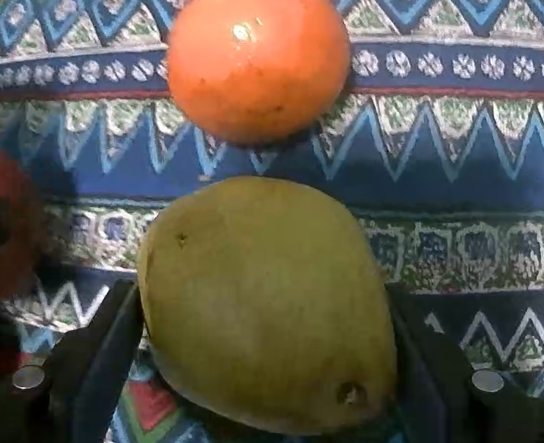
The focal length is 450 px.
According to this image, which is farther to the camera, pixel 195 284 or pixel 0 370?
pixel 0 370

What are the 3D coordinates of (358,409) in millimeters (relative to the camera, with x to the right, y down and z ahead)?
(18, 40, 89)

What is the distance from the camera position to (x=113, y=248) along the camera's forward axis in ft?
0.586

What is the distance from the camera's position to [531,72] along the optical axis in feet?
0.532

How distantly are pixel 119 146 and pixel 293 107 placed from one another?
0.089 m

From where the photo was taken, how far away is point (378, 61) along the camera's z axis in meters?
0.177

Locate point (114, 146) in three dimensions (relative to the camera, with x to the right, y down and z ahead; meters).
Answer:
(-0.070, -0.033, 0.190)

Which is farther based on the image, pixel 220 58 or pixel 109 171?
pixel 109 171

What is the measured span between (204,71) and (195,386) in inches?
3.66

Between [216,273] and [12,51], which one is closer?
[216,273]

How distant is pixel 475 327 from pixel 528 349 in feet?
0.075

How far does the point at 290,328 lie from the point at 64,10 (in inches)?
8.47

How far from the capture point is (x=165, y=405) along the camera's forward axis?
157mm

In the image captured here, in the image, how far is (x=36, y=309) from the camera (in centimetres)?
17.6

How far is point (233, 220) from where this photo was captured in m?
0.098

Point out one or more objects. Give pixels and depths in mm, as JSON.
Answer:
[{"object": "green-yellow mango", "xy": [269, 304], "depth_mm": 89}]

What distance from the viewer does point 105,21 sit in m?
0.203

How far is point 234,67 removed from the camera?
0.431 ft
